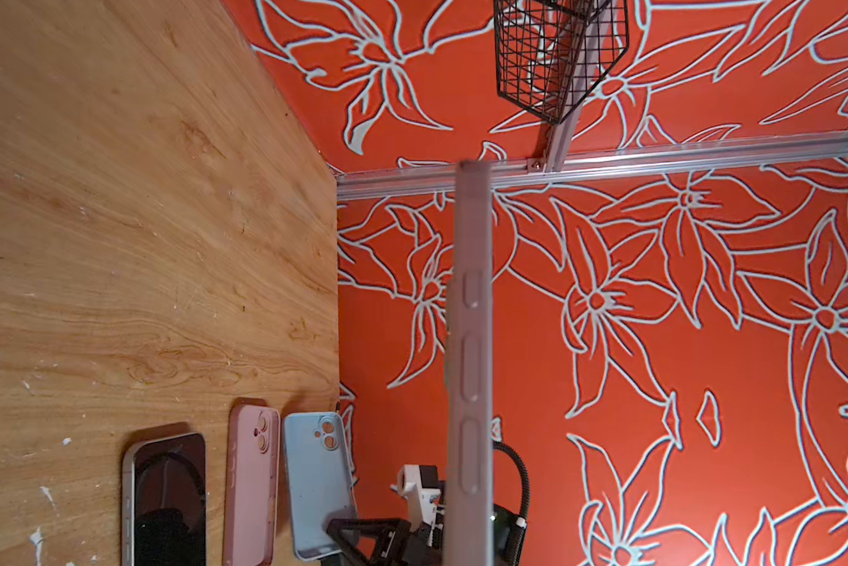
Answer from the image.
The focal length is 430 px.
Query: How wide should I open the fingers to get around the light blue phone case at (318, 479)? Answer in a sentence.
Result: I'd estimate 2.7 inches.
